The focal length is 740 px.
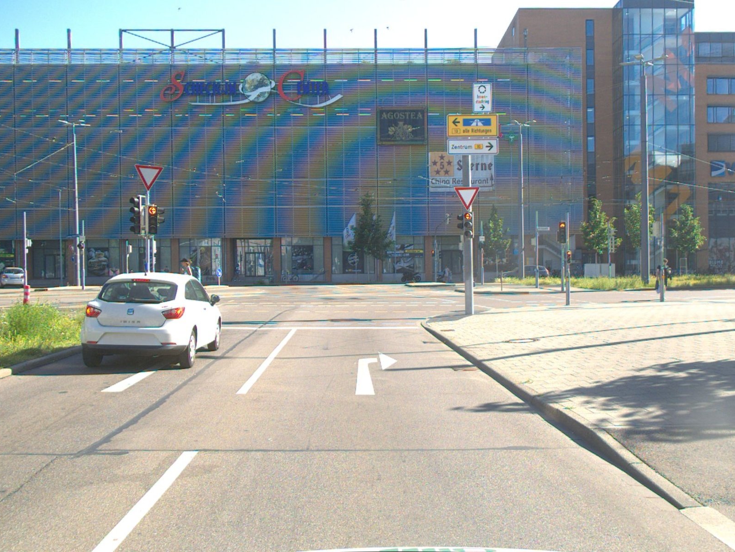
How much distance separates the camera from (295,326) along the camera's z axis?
20.2 meters

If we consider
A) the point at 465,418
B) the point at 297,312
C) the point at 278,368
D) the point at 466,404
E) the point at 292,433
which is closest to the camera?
the point at 292,433

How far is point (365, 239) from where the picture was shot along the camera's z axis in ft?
228

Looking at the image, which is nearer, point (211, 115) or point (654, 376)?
point (654, 376)

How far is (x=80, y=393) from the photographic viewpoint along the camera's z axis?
9.39m

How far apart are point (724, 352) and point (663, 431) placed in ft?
18.7

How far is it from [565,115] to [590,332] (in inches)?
2624

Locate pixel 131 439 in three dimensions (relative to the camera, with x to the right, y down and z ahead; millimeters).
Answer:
(-2200, 1457, 7026)

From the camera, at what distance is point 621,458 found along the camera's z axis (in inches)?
245

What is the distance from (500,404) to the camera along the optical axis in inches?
349

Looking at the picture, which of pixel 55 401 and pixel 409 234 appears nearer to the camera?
pixel 55 401

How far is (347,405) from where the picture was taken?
28.5ft

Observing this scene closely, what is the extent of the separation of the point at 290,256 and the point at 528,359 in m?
68.1

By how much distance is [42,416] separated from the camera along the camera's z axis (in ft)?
26.7

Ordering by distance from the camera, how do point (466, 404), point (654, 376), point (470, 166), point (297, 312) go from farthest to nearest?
1. point (470, 166)
2. point (297, 312)
3. point (654, 376)
4. point (466, 404)

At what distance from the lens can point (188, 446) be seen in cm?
674

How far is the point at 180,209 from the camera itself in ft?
258

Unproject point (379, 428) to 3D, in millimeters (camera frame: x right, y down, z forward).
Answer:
(128, 1478, 7592)

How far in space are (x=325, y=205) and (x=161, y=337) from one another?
67.9 m

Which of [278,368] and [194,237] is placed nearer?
[278,368]

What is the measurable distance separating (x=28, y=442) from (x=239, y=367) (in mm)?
5410

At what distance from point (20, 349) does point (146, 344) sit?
2946 millimetres

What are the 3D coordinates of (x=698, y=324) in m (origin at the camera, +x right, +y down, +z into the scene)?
(7.51, 1.03, 16.53)
